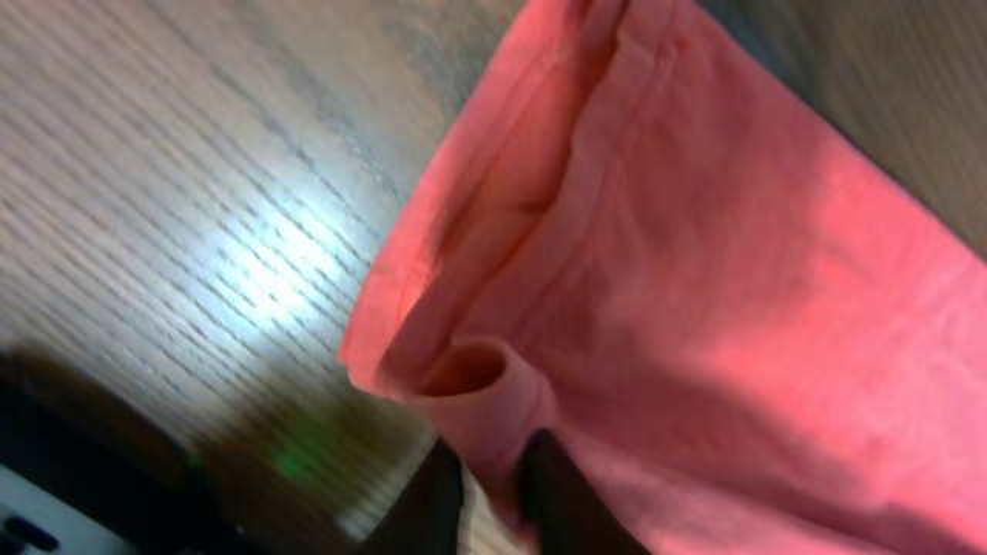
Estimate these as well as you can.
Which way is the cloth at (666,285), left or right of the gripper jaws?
Right.

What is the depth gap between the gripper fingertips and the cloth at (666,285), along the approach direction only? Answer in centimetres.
7.9 centimetres.

